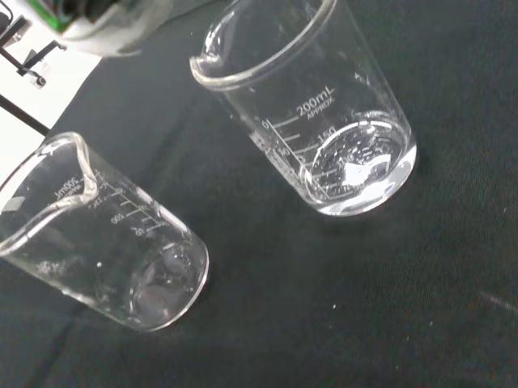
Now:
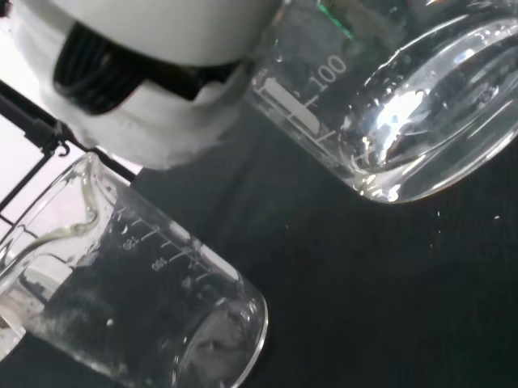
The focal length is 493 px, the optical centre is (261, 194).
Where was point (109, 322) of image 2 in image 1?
[98, 264]
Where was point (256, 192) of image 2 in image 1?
[188, 156]
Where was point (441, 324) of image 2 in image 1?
[331, 262]
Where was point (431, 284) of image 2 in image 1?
[326, 236]
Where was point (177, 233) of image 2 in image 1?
[143, 197]
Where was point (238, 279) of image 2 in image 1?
[186, 231]
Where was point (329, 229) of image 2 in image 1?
[253, 192]
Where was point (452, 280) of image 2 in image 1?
[339, 234]
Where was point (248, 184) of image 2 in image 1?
[179, 148]
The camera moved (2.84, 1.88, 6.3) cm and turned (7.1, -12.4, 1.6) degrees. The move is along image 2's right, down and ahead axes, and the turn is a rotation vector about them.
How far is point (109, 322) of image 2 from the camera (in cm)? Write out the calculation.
In image 1: (98, 264)
Lens distortion: small
Without the rotation = (98, 264) rotated by (-7.1, 12.4, -1.6) degrees = (210, 326)
Shift in x = 210 - 109 = 101 px
Pixels from centre = 210 - 261 = -51 px
Depth = (focal length × move right - pixels from centre × move ahead) / shift = (493 × 2.84 - (-51) × 6.3) / 101 = (1400.12 - (-321.3)) / 101 = 1721.42 / 101 = 17.0 cm
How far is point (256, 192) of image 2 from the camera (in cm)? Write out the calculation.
In image 1: (188, 156)
Lens distortion: small
Without the rotation = (188, 156) rotated by (-7.1, 12.4, -1.6) degrees = (295, 218)
Shift in x = 295 - 256 = 39 px
Pixels from centre = 295 - 261 = 34 px
Depth = (focal length × move right - pixels from centre × move ahead) / shift = (493 × 2.84 - 34 × 6.3) / 39 = (1400.12 - 214.2) / 39 = 1185.92 / 39 = 30.4 cm
